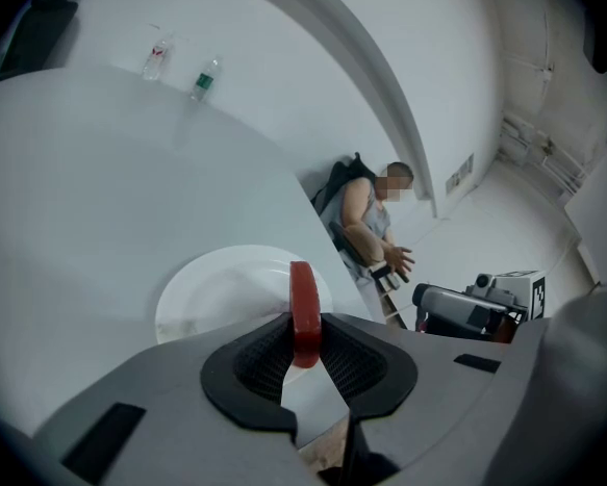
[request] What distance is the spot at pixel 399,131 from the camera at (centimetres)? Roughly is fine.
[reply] I'd estimate 91 centimetres.
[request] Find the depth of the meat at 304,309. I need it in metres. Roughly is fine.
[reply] Roughly 0.09 metres.
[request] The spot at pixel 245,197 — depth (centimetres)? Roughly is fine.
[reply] It's roughly 23 centimetres from the lens.
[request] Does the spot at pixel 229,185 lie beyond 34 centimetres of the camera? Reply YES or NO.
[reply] NO
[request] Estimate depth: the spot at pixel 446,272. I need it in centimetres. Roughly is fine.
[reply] It's about 173 centimetres away.
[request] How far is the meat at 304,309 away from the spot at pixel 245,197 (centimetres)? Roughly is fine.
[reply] approx 20 centimetres
